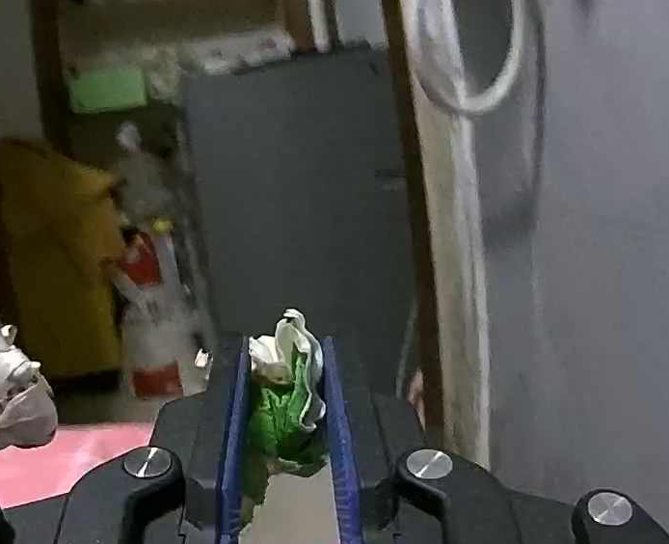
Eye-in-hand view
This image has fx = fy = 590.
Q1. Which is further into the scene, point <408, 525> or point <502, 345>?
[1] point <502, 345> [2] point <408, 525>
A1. 1

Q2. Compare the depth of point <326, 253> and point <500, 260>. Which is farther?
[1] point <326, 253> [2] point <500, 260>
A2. 1

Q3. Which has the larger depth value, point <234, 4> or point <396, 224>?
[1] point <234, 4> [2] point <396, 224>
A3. 1

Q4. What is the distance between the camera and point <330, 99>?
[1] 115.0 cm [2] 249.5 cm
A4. 1

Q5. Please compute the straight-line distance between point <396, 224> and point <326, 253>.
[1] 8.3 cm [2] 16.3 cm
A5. 2

